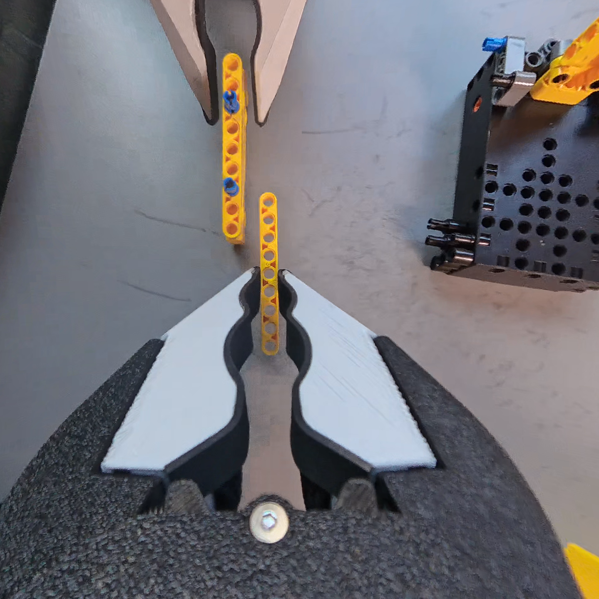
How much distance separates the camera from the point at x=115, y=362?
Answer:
15.8 centimeters
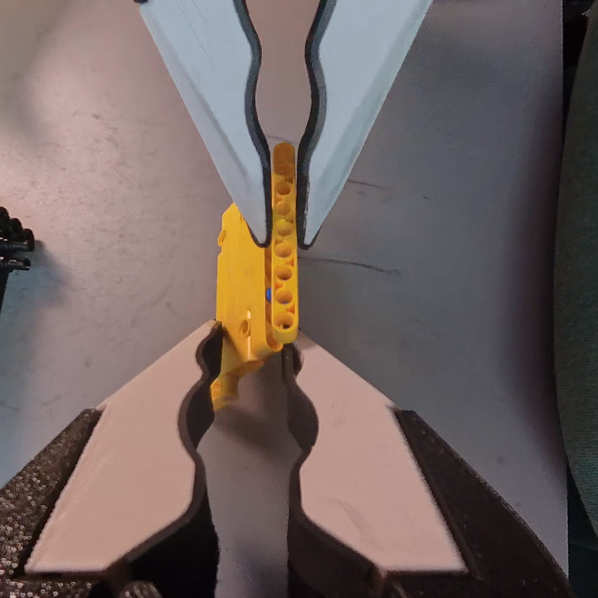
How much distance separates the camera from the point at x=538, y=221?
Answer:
18.8 centimeters
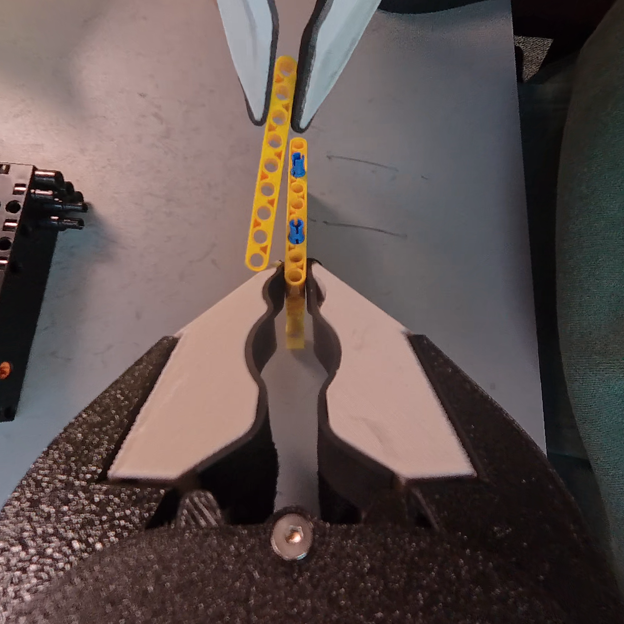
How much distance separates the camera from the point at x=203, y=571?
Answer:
4.9 centimeters
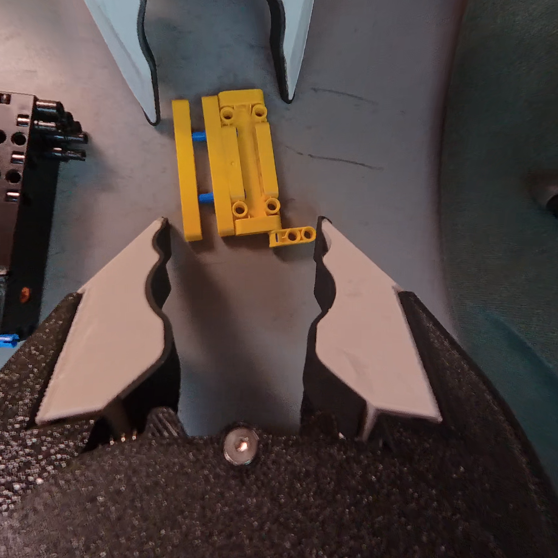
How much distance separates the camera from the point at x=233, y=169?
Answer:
14.4 centimeters
